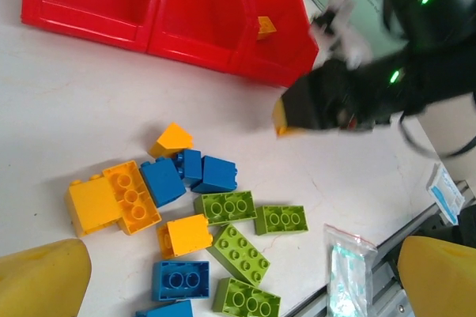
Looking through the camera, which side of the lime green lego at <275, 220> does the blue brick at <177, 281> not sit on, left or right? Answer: right
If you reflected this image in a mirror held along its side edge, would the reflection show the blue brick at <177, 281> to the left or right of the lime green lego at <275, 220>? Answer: right
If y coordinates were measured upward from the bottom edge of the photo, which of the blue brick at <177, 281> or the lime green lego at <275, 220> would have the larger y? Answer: the lime green lego
